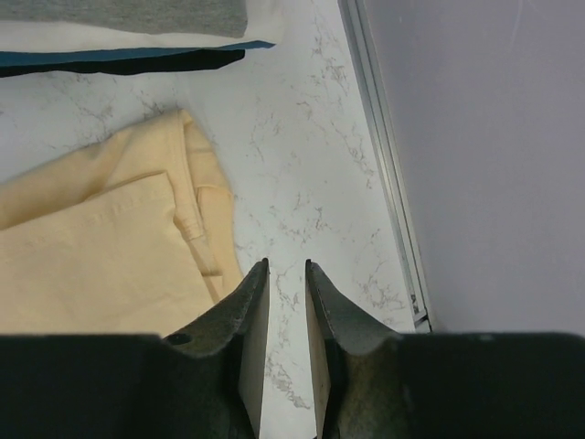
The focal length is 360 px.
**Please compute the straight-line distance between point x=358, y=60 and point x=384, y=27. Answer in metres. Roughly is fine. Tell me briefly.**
Straight line: 0.07 m.

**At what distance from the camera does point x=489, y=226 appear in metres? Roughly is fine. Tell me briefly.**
That's 0.40 m.

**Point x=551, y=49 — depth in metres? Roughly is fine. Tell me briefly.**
Roughly 0.28 m from the viewpoint.

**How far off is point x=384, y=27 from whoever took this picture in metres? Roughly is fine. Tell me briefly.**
It's roughly 0.41 m from the lens.

